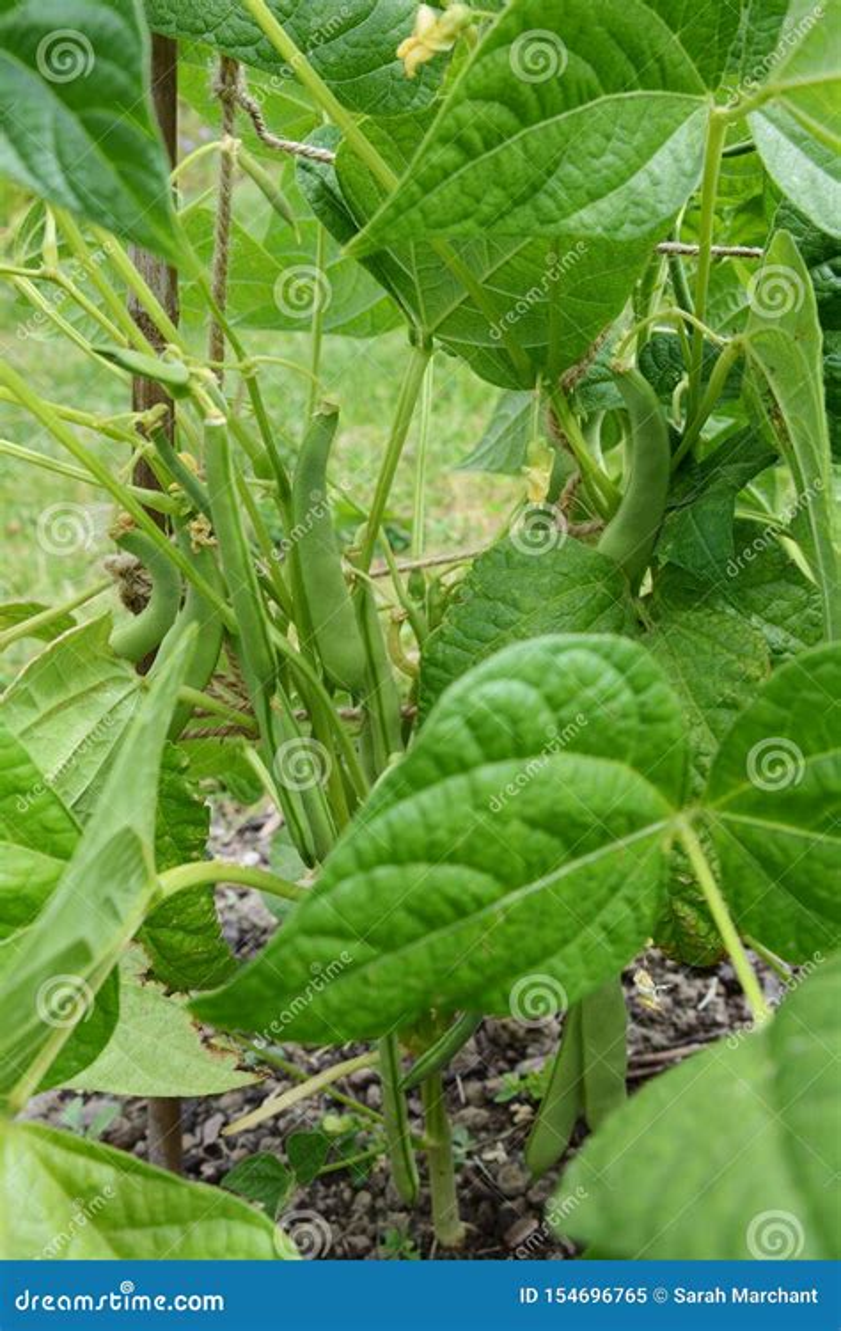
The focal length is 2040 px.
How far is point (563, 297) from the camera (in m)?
0.61
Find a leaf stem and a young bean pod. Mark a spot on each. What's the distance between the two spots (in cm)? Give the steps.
Leaf stem: at (707, 245), depth: about 57.2 cm
Young bean pod: at (325, 561), depth: about 61.3 cm
Offset in the image plane: about 13.9 cm
Depth offset = 61.3 - 57.2 = 4.1 cm
Straight-line distance = sqrt(offset in the image plane^2 + depth offset^2) = sqrt(13.9^2 + 4.1^2) = 14.5 cm
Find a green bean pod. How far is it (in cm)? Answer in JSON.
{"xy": [258, 645], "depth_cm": 59.1}
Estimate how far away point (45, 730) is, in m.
0.64
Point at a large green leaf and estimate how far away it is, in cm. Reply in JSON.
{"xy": [488, 852], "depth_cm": 45.5}
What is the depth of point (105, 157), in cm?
42.9
